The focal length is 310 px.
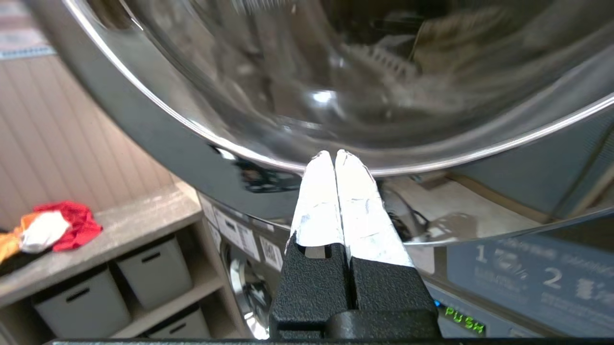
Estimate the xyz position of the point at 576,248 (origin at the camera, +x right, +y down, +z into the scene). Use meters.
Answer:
(0.212, 0.060, 0.245)

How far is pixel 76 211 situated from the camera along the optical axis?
4.496 ft

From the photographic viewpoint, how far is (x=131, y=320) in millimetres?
1410

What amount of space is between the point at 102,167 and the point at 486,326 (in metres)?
1.602

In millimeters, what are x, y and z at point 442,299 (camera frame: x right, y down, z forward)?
(160, 150, 370)

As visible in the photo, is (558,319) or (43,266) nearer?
(558,319)

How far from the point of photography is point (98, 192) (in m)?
1.468

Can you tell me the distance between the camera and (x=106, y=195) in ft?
4.892

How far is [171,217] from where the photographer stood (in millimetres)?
1329

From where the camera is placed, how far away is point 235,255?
1001mm

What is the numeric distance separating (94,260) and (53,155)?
1.616 feet

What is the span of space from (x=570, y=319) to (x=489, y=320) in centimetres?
7.7

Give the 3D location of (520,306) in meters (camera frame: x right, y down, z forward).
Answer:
(0.204, 0.129, 0.299)

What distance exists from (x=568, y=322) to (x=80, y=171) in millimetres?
1691

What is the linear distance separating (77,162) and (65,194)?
165mm

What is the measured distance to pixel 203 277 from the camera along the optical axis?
162.0 centimetres

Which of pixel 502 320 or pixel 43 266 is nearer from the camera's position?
pixel 502 320

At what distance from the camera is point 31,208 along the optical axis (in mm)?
1342

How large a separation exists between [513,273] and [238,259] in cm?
84.0

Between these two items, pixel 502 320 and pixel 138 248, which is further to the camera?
pixel 138 248

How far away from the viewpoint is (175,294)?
4.960 feet
